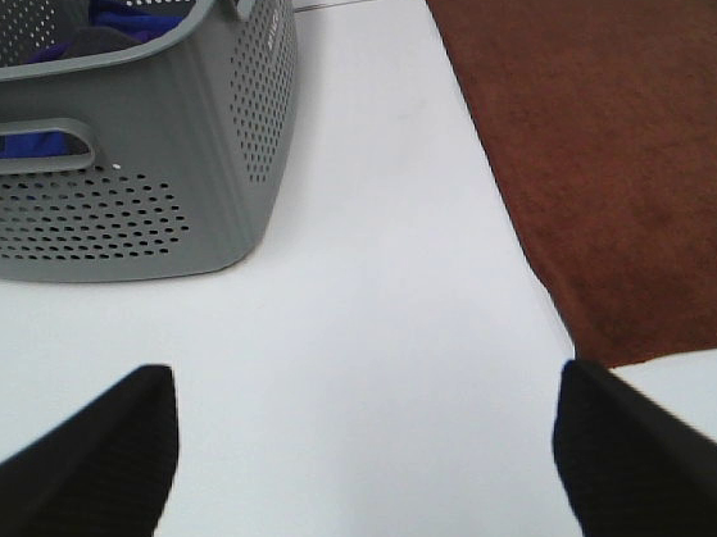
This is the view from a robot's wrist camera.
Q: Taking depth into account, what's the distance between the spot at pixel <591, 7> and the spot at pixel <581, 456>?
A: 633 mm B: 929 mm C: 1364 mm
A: A
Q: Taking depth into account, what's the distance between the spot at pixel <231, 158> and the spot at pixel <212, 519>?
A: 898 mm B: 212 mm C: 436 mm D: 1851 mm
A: B
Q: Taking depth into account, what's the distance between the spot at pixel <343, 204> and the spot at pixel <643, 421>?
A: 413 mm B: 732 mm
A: A
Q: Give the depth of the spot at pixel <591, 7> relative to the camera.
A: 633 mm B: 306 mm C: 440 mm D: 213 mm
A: A
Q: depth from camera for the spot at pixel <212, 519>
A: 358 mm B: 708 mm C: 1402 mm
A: A
